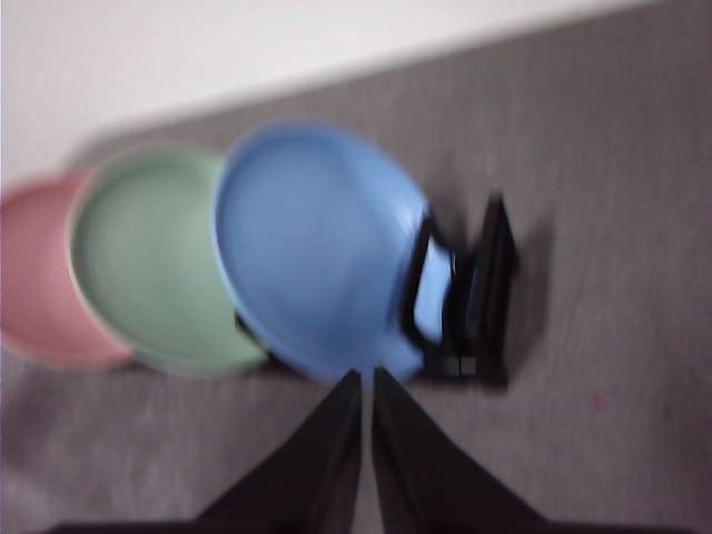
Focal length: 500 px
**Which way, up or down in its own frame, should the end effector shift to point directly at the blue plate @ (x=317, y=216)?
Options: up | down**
down

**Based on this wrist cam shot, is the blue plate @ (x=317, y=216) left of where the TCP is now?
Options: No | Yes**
Yes

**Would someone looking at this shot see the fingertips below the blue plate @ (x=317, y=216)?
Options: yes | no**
yes

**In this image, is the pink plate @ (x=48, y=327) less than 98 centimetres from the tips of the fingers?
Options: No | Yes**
Yes

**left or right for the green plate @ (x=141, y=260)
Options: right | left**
left

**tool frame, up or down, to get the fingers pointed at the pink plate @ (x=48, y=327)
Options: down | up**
down

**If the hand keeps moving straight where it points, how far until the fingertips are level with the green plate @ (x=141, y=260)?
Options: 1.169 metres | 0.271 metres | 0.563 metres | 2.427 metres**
0.271 metres

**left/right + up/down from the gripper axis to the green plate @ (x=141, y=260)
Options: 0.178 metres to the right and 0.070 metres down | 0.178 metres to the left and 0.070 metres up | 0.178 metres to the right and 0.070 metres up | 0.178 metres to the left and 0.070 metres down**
0.178 metres to the left and 0.070 metres down

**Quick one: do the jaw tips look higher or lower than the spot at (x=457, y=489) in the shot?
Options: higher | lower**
higher

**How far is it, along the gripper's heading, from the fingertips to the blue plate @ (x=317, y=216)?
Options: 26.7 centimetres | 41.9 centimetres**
26.7 centimetres

